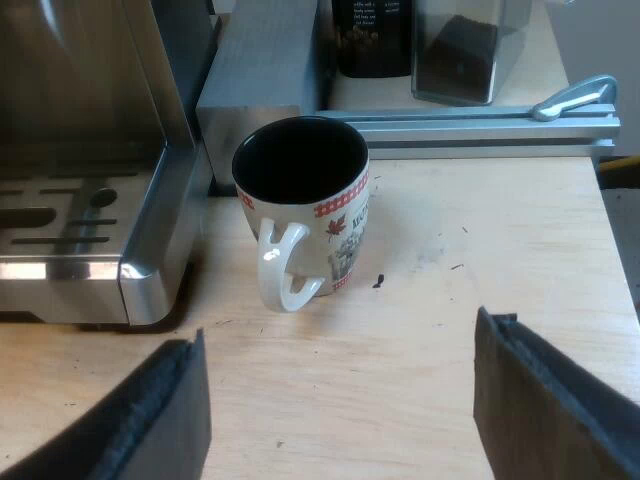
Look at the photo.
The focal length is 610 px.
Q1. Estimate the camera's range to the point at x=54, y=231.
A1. I'd say 39.9 centimeters.

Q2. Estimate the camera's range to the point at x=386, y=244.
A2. I'd say 45.0 centimeters.

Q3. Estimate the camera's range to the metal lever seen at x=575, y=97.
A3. I'd say 47.9 centimeters.

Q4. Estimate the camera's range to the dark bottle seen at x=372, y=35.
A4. I'd say 56.1 centimeters.

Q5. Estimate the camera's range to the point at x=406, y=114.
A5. I'd say 51.2 centimeters.

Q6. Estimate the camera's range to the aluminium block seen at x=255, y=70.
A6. I'd say 47.4 centimeters.

